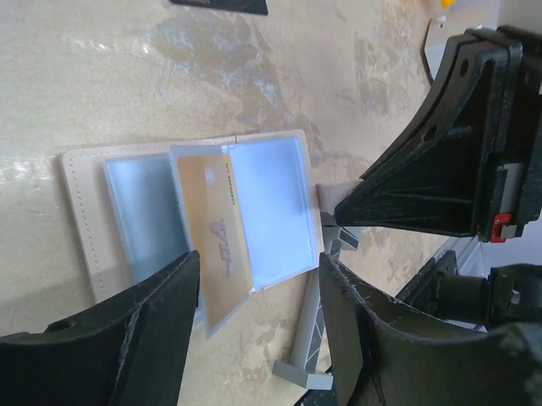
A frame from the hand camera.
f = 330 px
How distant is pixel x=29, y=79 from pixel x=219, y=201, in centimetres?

A string stretched from pixel x=219, y=201 to pixel x=29, y=79 would measure 9.9 cm.

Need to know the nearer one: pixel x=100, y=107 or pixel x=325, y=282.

The nearer to the camera, of pixel x=100, y=107 and pixel x=325, y=282, is pixel x=325, y=282.

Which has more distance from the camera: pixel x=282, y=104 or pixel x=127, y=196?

Of pixel x=127, y=196 and pixel x=282, y=104, the more distant from the viewpoint is pixel x=282, y=104.

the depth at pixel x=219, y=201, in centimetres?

Pixel x=219, y=201 appears at a camera distance of 18.0 cm.

